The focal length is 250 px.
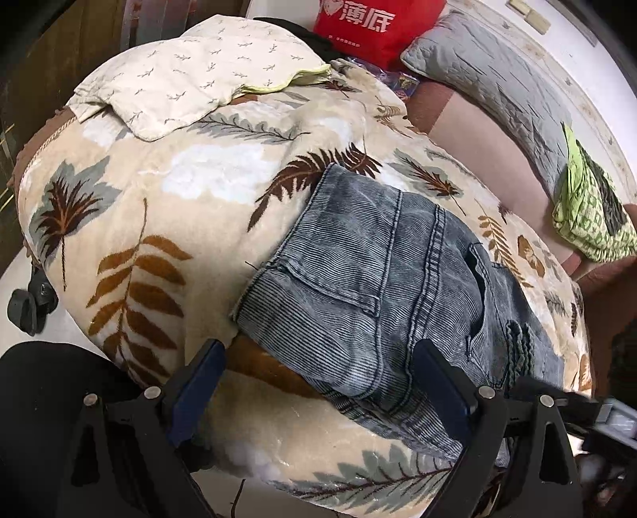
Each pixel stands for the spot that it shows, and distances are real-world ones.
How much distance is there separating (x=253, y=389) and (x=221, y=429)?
0.102 feet

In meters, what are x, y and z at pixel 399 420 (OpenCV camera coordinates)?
(0.039, 0.070, 0.098)

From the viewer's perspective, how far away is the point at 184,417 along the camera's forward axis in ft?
0.218

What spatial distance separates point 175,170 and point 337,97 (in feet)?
1.286

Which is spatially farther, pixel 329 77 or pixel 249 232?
pixel 329 77

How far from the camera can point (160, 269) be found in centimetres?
12.7

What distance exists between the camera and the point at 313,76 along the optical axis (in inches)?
14.59

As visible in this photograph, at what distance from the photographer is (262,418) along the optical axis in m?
0.117

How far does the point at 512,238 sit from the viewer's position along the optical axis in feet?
1.224

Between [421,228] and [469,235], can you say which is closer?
[421,228]

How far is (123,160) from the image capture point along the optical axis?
153 millimetres

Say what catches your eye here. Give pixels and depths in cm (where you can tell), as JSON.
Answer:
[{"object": "red bag", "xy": [370, 28]}, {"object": "green cloth", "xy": [589, 215]}, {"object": "cream patterned pillowcase", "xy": [191, 67]}, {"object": "grey pillow", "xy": [489, 80]}, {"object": "leaf-patterned blanket", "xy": [131, 222], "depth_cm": 13.4}]

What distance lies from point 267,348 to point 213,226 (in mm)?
97

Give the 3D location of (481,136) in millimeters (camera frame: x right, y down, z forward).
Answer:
(426, -357, 457)

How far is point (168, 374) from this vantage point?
0.110 meters

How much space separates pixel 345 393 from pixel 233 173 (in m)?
0.179

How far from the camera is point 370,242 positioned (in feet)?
0.516

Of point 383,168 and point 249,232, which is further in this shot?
point 383,168
